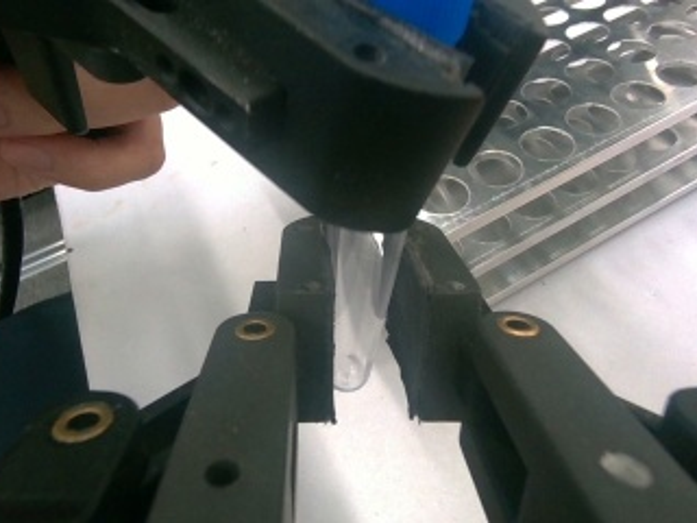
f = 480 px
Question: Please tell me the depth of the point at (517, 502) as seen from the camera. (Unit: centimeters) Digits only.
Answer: 6.6

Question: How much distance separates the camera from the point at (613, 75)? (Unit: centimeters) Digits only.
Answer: 20.0

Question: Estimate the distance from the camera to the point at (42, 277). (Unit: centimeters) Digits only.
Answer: 104.1

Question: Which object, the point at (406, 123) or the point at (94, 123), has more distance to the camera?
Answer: point at (94, 123)

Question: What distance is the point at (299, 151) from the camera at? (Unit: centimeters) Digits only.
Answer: 6.1

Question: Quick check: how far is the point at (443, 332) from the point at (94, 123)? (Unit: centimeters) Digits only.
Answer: 10.2

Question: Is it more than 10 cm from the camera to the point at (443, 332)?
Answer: No

